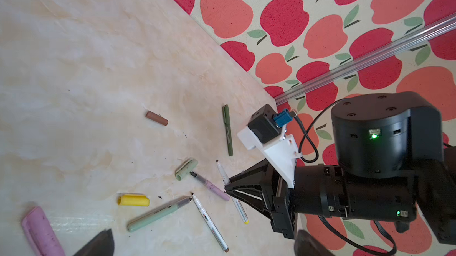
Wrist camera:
**Do we move right or left to line up with the pale green pen at (160, 212)?**
left

**Do we move right or left to line up with the dark green pen at (226, 107)?**
right

**Do we move right or left to line up with the pink pen at (211, 187)?**
right

**Do we move right or left to line up with the white-grey pen at (210, 223)?**
right

**Question for the scene: gripper goes 100 centimetres ahead in its facing direction — is the dark green pen at (226, 107) still beyond it? Return a boolean.**
false

